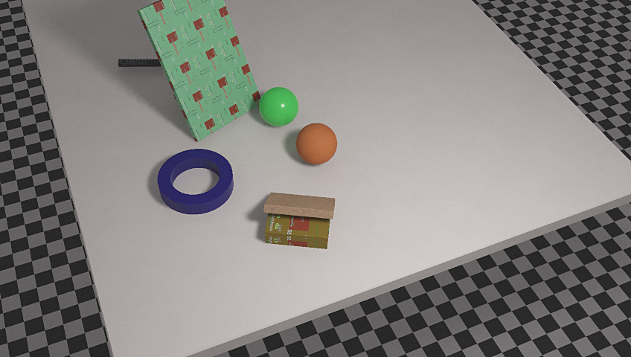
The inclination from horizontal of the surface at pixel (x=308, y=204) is 35 degrees.
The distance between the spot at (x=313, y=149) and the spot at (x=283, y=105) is 10.4 cm.
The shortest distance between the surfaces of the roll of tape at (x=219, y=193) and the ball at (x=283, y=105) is 10.4 cm.
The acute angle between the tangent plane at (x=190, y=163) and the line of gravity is 0 degrees.
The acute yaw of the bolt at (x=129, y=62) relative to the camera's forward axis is 86 degrees.
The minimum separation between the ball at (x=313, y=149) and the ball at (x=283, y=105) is 4.0 cm.
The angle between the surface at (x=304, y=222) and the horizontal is 0 degrees.
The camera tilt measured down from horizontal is 49 degrees.
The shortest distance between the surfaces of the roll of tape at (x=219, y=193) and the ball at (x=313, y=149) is 10.8 cm.
